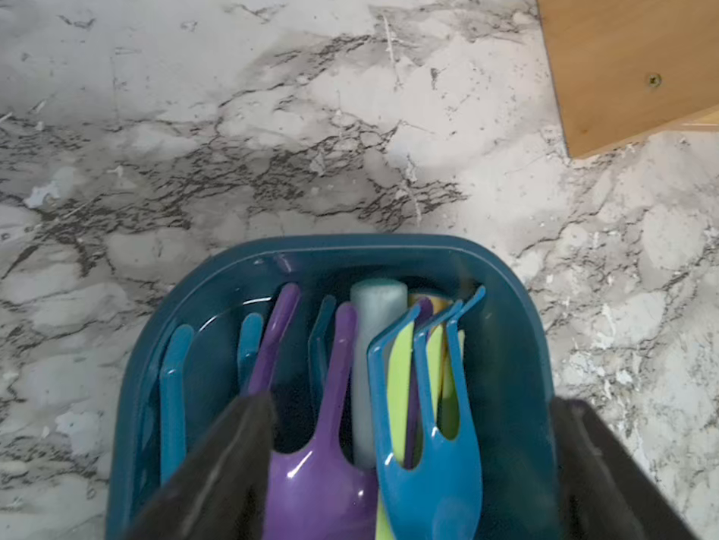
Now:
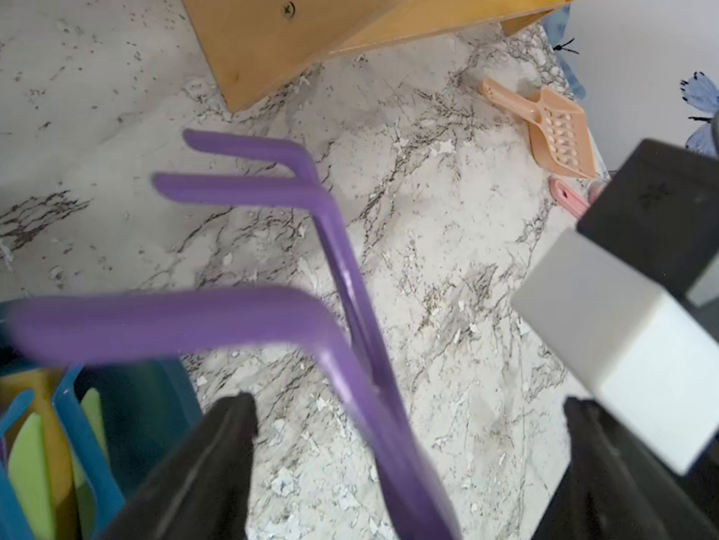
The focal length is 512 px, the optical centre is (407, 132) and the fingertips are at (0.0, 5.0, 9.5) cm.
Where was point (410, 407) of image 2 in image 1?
[685, 501]
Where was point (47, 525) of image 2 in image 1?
[436, 410]
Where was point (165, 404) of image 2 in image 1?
[504, 370]
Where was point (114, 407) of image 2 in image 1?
[469, 353]
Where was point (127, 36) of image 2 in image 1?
[509, 82]
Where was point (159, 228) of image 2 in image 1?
[507, 233]
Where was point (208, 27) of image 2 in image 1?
[567, 86]
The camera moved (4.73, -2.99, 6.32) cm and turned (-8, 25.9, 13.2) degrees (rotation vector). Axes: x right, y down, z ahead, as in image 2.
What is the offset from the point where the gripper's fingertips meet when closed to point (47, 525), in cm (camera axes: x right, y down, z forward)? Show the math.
In image 1: (436, 410)
Lens distortion: small
Without the rotation = (436, 410) rotated by (8, -25.9, -13.2) degrees = (258, 348)
Parallax in x = 258 - 47 = 211 px
Pixels from centre = 258 - 407 = -149 px
Depth = (focal length × move right - pixels from centre × move ahead) / parallax = (512 × 4.73 - (-149) × 6.32) / 211 = (2421.76 - (-941.68)) / 211 = 3363.44 / 211 = 15.9 cm
Right of the camera ≈ -11.2 cm
Down from the camera ≈ 11.4 cm
From the fingertips = (right, down, depth) - fingertips = (-11.2, 11.4, 15.9) - (0.0, 5.0, 9.5) = (-11.2, 6.4, 6.4) cm
Would closing now pinch that exact spot? no
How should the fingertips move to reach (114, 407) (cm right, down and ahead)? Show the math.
In image 1: (469, 353)
Lens distortion: small
Without the rotation = (469, 353) rotated by (8, -25.9, -13.2) degrees = (277, 284)
Parallax in x = 277 - 114 = 163 px
Pixels from centre = 277 - 407 = -130 px
Depth = (focal length × move right - pixels from centre × move ahead) / parallax = (512 × 4.73 - (-130) × 6.32) / 163 = (2421.76 - (-821.6)) / 163 = 3243.36 / 163 = 19.9 cm
Right of the camera ≈ -11.4 cm
Down from the camera ≈ 10.0 cm
From the fingertips = (right, down, depth) - fingertips = (-11.4, 10.0, 19.9) - (0.0, 5.0, 9.5) = (-11.4, 5.0, 10.4) cm
Would closing now pinch that exact spot? no
